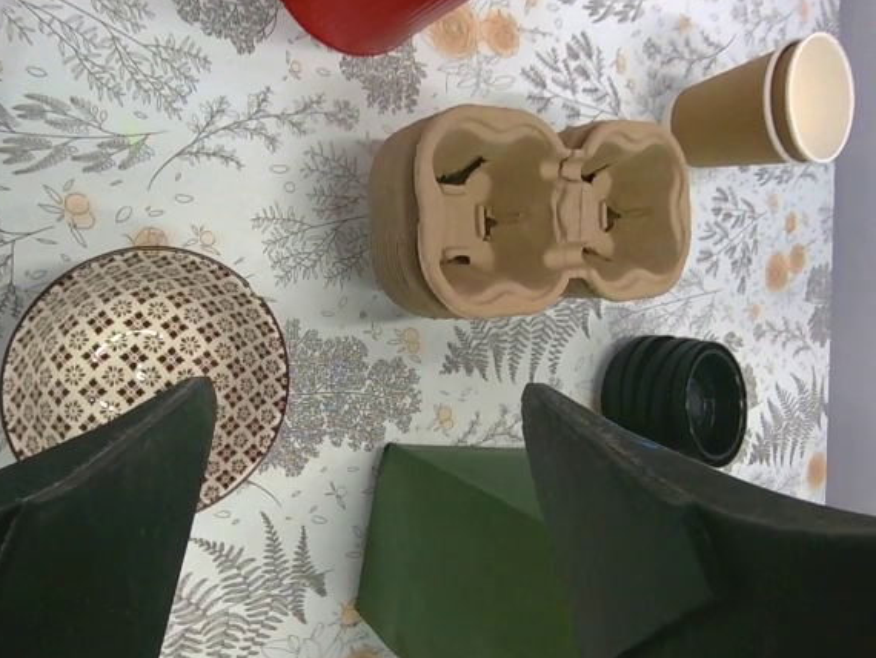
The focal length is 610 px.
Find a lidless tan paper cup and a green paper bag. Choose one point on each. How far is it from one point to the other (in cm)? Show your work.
Lidless tan paper cup: at (778, 108), depth: about 40.2 cm
Green paper bag: at (461, 586), depth: about 28.9 cm
Difference across the image: about 35.7 cm
Depth difference = 40.2 - 28.9 = 11.3 cm
Straight-line distance = sqrt(difference across the image^2 + depth difference^2) = sqrt(35.7^2 + 11.3^2) = 37.4 cm
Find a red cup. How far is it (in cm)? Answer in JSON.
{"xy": [361, 0], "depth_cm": 29.7}
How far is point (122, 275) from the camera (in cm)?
26.0
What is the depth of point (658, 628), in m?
0.078
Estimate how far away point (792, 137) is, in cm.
40.4
